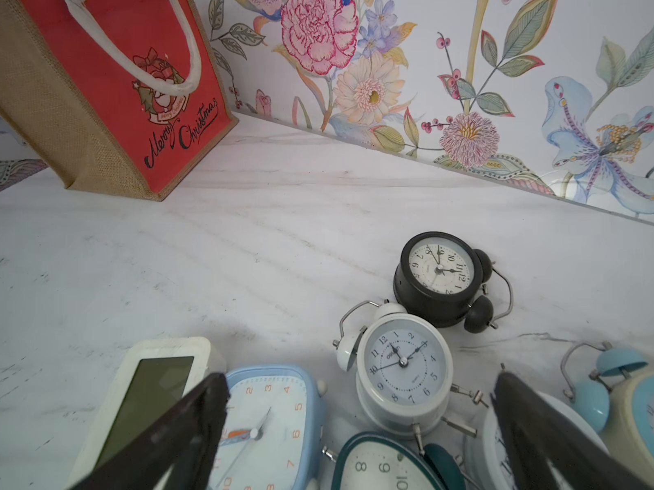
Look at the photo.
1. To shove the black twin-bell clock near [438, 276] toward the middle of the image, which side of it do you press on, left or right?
right
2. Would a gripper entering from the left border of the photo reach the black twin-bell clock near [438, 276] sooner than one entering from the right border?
no
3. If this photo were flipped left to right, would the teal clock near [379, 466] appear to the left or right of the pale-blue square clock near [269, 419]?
left
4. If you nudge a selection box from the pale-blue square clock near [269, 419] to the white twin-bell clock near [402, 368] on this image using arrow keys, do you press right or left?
right
